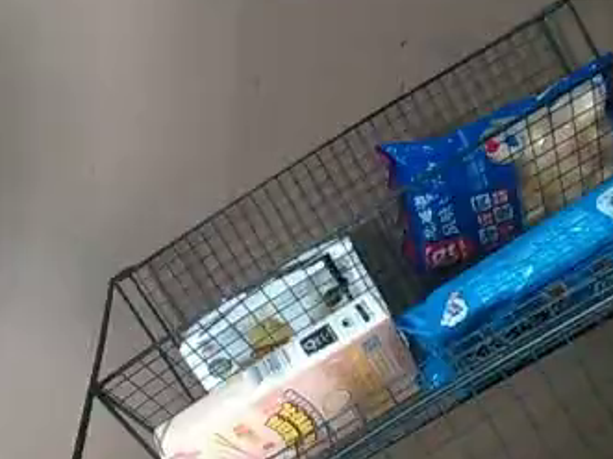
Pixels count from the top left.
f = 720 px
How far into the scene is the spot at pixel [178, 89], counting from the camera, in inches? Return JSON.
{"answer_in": 23}
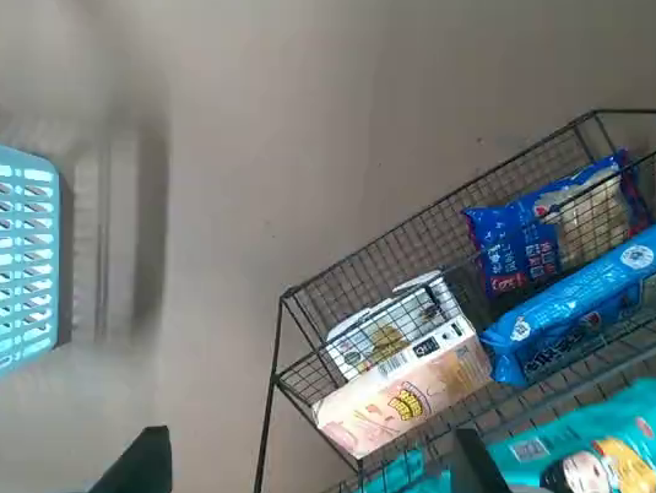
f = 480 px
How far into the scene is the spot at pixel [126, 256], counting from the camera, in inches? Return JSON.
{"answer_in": 24}
